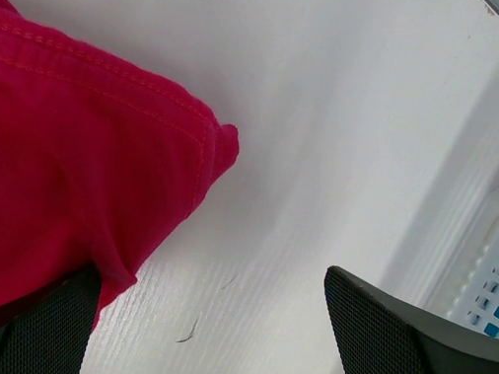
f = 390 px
side offset from the fingertips to the white basket @ x=492, y=307 ... right by 15.5 centimetres
left or right from the fingertips to the fabric @ x=53, y=157 ... left
axial distance tip to the white basket @ x=492, y=307 ... 1.8 centimetres
gripper approach offset of the fabric @ x=53, y=157 ... 1.5 centimetres
